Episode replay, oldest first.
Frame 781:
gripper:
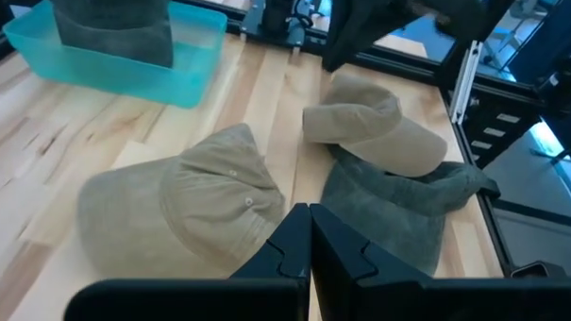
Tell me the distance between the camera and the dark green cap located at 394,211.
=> 0.351 meters
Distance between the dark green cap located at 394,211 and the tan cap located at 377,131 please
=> 0.109 meters
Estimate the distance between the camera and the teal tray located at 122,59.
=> 0.391 meters
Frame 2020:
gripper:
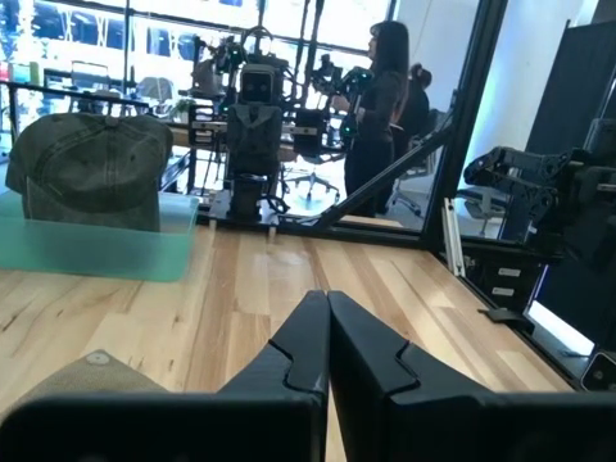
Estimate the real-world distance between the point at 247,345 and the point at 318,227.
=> 0.391 meters
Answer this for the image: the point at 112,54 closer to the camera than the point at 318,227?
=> no
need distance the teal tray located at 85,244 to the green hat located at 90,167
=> 0.107 meters
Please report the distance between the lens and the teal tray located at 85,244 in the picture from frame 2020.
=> 0.483 meters
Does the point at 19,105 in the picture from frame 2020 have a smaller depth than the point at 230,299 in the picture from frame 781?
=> no
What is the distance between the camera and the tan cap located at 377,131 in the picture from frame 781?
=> 0.401 meters
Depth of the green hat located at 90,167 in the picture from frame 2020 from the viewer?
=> 0.523 meters
